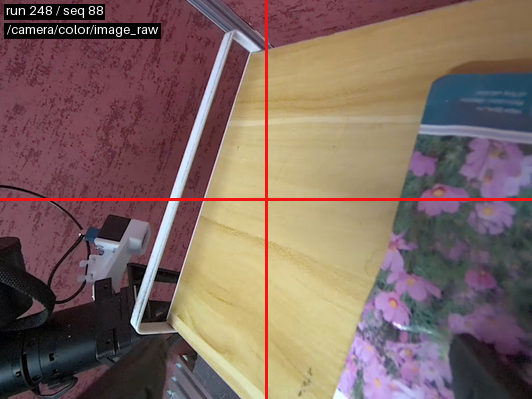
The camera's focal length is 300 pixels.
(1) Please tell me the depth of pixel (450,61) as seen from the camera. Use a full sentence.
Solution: From the lens, pixel (450,61) is about 11.7 centimeters away.
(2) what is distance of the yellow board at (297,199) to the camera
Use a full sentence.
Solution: The distance from the camera to the yellow board at (297,199) is 16.5 centimeters.
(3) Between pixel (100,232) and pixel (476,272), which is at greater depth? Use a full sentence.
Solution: Between pixel (100,232) and pixel (476,272), the greater distance from the camera belongs to pixel (100,232).
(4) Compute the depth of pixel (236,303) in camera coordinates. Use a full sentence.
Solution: The z-distance from the camera to pixel (236,303) is 18.1 centimeters.
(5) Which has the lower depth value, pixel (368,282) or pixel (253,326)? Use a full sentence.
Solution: In the depth comparison of pixel (368,282) and pixel (253,326), the closer one is pixel (368,282).
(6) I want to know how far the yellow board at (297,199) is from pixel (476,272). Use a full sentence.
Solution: The distance of the yellow board at (297,199) from pixel (476,272) is about 9.3 centimeters.
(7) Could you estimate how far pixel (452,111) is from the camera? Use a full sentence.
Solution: Looking through the camera, pixel (452,111) is about 10.6 centimeters away.
